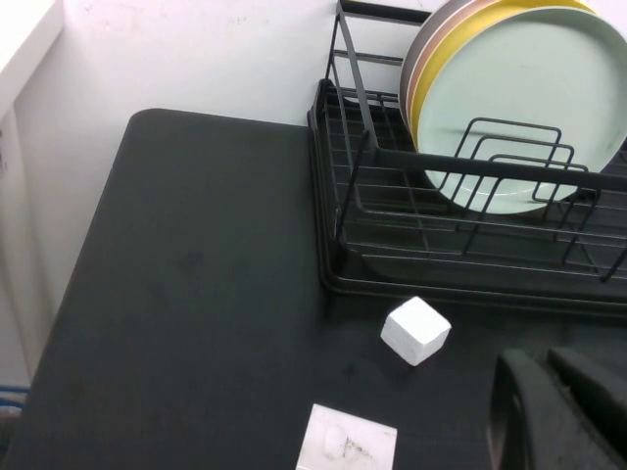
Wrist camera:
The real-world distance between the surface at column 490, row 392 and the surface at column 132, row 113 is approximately 0.514 m.
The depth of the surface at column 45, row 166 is 0.756 m.
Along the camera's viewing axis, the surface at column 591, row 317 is 0.516 m out.
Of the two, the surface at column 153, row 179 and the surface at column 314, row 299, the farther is the surface at column 153, row 179.
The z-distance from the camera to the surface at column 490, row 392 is 0.436 m.
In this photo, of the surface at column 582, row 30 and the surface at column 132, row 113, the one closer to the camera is the surface at column 582, row 30.
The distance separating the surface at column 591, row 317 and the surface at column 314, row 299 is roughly 0.242 m.
